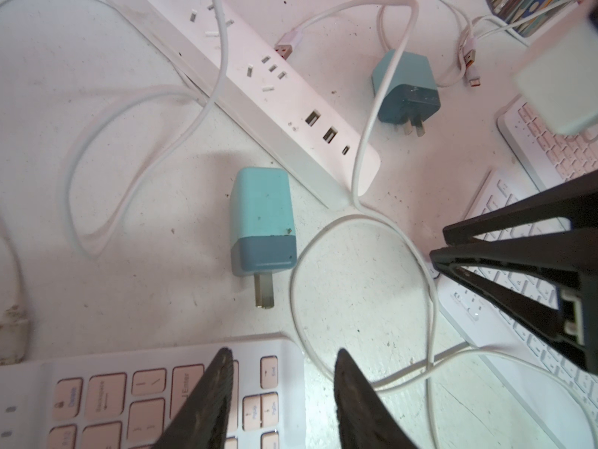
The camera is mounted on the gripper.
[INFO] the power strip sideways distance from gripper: left by 0.007m
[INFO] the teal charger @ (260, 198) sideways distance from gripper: left by 0.009m
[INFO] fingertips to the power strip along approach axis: 0.096m
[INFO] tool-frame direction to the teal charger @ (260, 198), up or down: up
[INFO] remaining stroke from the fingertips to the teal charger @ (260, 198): 0.044m
